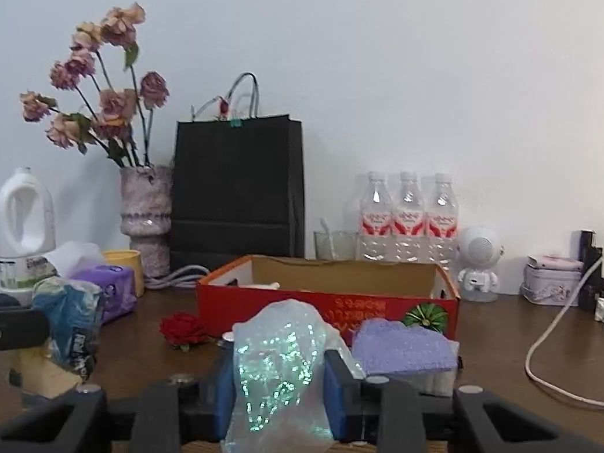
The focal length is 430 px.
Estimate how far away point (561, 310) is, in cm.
64.1
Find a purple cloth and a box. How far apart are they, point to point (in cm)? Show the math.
Purple cloth: pixel (118, 281), depth ~ 60.9 cm
Box: pixel (423, 284), depth ~ 69.3 cm
Difference across the image ~ 47.9 cm
Depth difference = 69.3 - 60.9 = 8.4 cm
Straight-line distance = sqrt(difference across the image**2 + depth difference**2) = sqrt(47.9**2 + 8.4**2) = 48.6 cm
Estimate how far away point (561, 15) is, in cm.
63.6
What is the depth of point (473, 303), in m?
0.704
